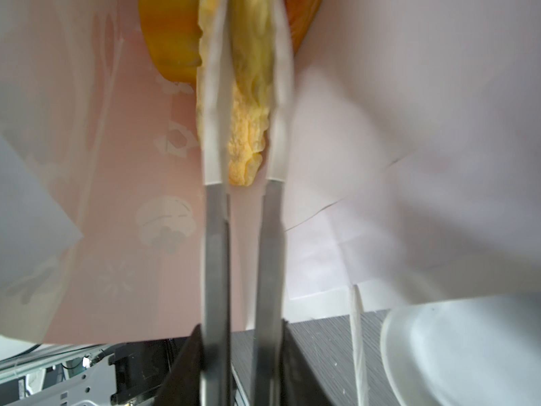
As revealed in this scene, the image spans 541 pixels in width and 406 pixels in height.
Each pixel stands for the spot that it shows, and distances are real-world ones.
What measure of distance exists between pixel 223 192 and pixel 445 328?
0.11 m

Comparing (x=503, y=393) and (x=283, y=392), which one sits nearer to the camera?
(x=283, y=392)

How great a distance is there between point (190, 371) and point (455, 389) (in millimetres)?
115

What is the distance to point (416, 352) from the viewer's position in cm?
11.8

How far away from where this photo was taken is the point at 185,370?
0.07 metres

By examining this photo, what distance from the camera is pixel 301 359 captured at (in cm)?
7.2

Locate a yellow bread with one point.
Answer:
(248,116)

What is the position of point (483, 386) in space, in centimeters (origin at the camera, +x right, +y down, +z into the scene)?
(8.3, 6.8, 10.1)

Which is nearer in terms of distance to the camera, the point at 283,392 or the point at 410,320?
the point at 283,392

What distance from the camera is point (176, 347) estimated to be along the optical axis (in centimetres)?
35.9

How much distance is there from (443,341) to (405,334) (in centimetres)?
1.4

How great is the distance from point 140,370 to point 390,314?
0.37m

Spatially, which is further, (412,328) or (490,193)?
(412,328)

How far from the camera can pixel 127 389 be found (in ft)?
0.99

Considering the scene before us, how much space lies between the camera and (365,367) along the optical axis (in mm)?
147

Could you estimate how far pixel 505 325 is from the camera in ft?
0.31

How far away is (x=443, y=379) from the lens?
111 mm

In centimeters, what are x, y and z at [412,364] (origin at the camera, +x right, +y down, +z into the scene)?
(6.8, 7.3, 11.9)
